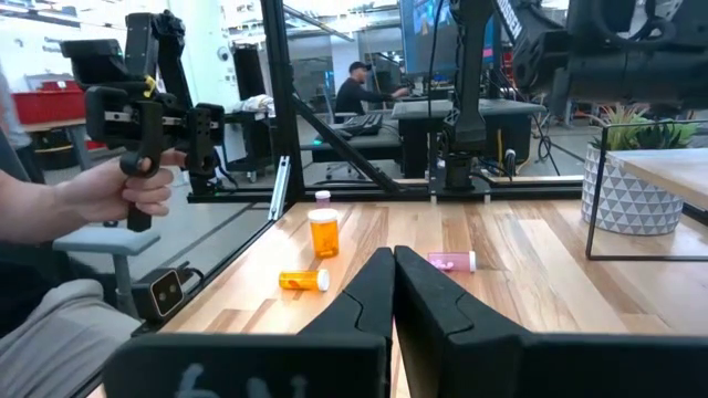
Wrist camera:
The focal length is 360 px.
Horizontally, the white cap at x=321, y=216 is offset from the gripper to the left.
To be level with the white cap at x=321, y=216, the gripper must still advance 0.41 m.
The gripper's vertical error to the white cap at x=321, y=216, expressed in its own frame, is 0.16 m down.
